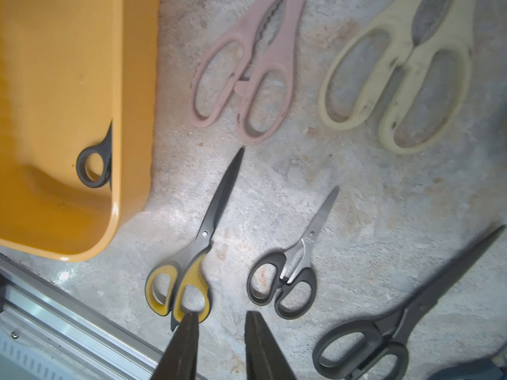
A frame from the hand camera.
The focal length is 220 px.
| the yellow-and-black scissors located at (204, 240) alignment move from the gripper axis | left: 2.0 centimetres, down: 4.0 centimetres |
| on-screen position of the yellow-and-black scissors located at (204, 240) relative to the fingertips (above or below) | above |
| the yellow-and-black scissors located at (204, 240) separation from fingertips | 10.8 centimetres |
